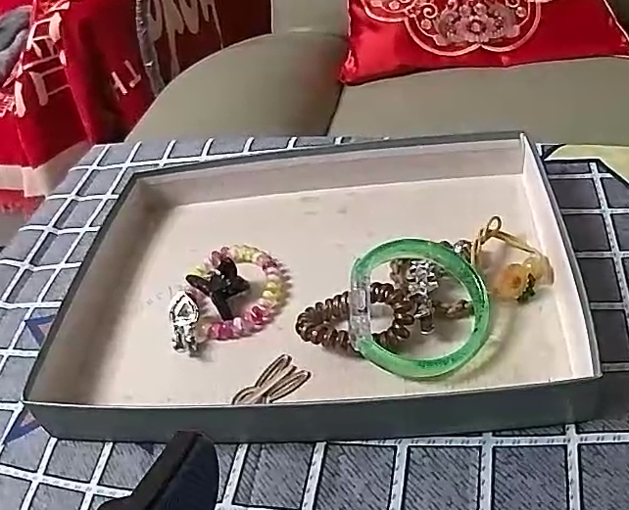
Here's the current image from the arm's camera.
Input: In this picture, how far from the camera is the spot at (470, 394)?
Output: About 242 mm.
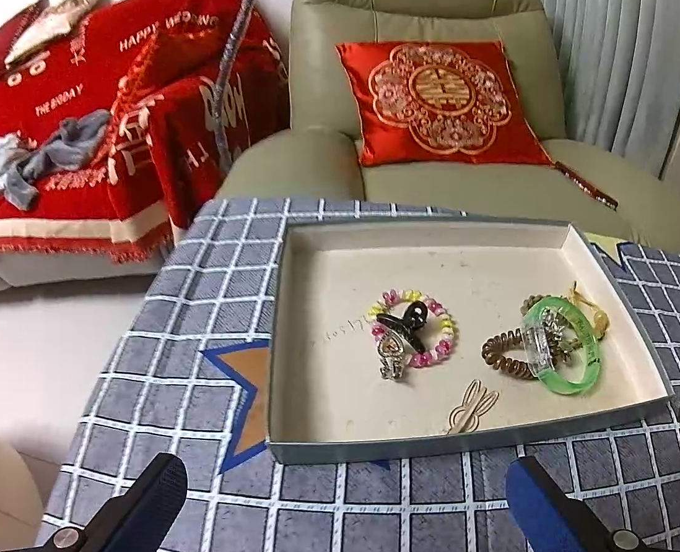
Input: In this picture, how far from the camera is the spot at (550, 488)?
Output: About 76 mm.
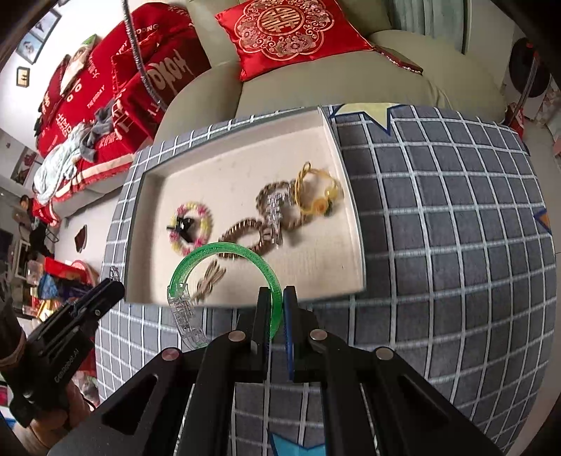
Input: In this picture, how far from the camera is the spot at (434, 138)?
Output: About 192 mm.
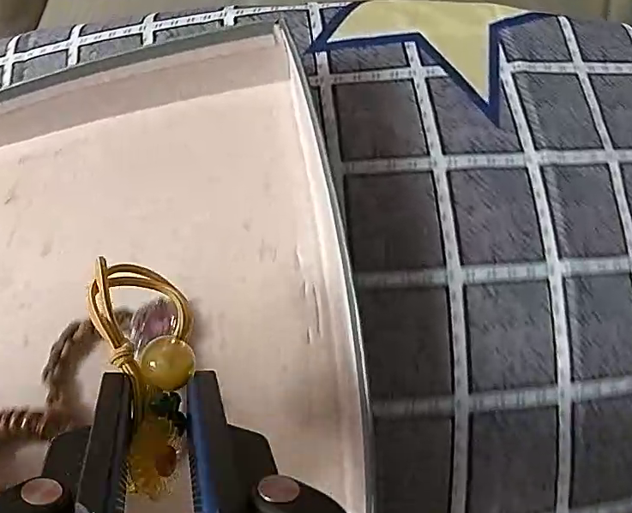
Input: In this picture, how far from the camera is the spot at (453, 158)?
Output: About 196 mm.
